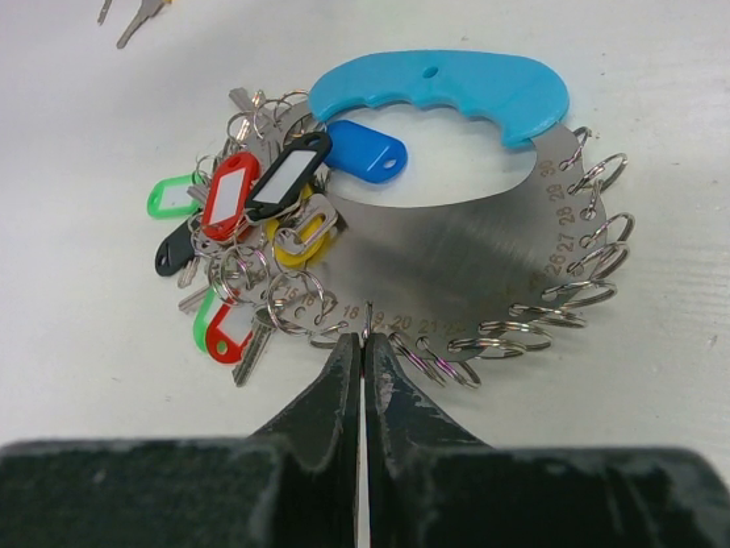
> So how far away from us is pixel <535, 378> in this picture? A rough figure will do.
16 cm
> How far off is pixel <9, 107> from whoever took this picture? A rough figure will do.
43 cm
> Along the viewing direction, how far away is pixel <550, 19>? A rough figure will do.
19 cm
